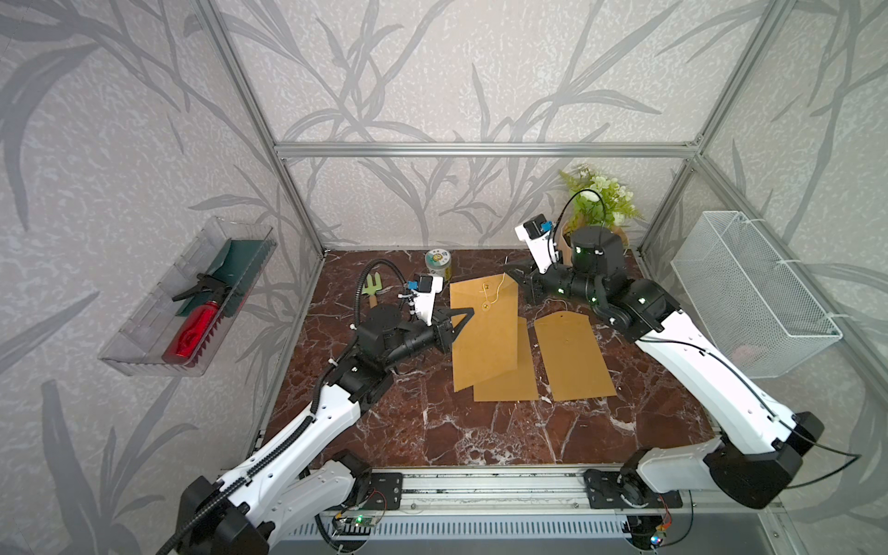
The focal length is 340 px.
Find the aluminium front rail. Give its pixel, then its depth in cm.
(448, 492), 76.4 cm
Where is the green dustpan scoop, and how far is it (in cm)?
(225, 285), 67.8 cm
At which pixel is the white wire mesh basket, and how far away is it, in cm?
(768, 325), 62.2 cm
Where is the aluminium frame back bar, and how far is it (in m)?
(658, 150), 0.955 m
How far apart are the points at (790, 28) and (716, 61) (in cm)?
12.8
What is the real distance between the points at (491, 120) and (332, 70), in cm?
41.1
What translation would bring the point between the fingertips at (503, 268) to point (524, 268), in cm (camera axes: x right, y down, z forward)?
3.0, 0.2, -7.0
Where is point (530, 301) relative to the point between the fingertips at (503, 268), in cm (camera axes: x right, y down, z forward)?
3.8, 6.0, -7.9
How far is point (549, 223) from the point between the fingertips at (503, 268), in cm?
15.4
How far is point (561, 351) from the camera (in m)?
0.97
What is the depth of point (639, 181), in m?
1.07
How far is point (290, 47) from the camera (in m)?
0.78
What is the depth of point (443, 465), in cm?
78.7
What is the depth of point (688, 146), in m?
0.95
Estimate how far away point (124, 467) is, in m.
0.57
